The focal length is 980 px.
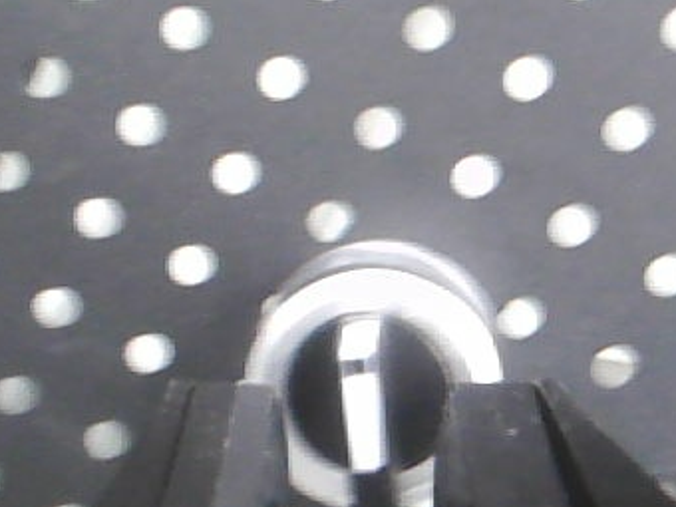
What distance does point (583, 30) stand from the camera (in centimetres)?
13.7

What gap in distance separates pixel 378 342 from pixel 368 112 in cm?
3.5

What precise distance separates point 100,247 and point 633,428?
3.31 inches

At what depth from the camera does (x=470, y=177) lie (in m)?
0.14

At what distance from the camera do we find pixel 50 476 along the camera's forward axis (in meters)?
0.16

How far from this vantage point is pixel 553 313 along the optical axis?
146 mm

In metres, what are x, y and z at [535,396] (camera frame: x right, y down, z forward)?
(0.022, 0.016, 0.108)

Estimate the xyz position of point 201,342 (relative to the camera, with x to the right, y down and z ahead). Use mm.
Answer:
(-21, 13, 151)

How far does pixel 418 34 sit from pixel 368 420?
55 mm

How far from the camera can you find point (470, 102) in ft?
0.46

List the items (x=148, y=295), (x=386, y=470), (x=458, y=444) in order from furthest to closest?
(x=148, y=295) → (x=386, y=470) → (x=458, y=444)

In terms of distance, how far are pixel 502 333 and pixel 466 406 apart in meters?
0.04

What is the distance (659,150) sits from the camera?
0.14 meters

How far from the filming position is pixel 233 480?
0.313 ft

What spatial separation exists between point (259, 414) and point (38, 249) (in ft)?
0.20

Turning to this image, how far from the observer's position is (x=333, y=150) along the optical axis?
144 mm

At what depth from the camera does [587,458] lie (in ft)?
0.31

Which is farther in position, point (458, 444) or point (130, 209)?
point (130, 209)

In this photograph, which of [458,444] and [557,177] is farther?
[557,177]

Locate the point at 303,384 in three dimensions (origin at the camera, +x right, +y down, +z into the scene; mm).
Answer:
(-5, 18, 133)

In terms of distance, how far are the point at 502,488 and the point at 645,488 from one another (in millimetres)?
13

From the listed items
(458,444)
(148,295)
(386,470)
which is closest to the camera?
(458,444)
